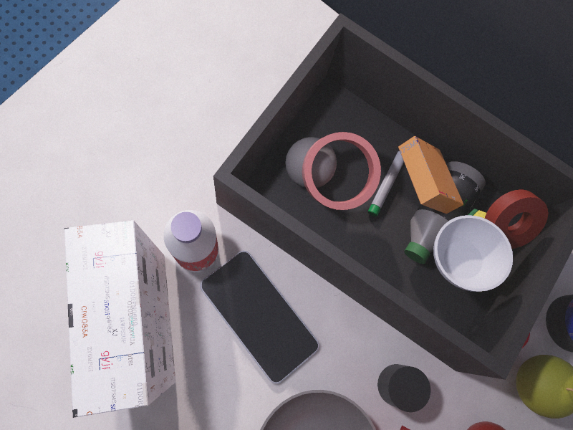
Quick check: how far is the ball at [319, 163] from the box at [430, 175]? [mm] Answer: approx 133 mm
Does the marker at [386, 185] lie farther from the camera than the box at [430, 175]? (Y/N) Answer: Y
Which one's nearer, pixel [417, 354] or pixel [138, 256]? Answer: The nearer one is pixel [138, 256].
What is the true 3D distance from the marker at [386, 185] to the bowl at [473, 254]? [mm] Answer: Straight line: 149 mm.
